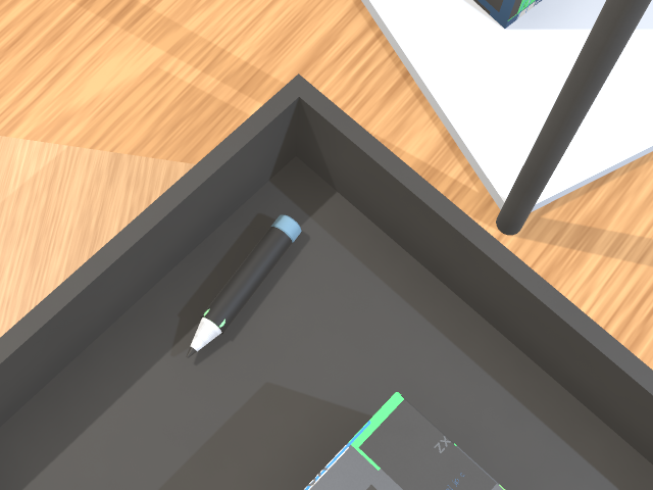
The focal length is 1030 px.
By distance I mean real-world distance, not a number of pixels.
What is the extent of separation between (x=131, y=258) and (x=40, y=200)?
0.111 metres

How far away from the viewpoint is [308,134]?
60.8cm

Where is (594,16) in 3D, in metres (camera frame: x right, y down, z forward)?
(0.178, -0.152, 0.691)

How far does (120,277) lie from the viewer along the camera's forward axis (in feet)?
1.830

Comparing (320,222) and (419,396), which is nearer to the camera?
(419,396)

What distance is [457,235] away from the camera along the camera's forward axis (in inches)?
21.94

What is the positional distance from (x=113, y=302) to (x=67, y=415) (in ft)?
0.227

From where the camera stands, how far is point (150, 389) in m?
0.584

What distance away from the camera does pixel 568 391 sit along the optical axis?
596 mm

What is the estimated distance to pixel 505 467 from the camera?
1.897 ft

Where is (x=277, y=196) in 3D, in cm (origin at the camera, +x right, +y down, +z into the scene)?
(-3.1, -3.0, 63.5)

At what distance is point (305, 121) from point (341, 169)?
0.036 metres

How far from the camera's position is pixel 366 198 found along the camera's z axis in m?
0.612

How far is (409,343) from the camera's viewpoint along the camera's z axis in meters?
0.603

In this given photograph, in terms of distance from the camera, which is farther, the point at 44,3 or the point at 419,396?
the point at 44,3

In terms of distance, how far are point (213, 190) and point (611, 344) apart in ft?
0.752
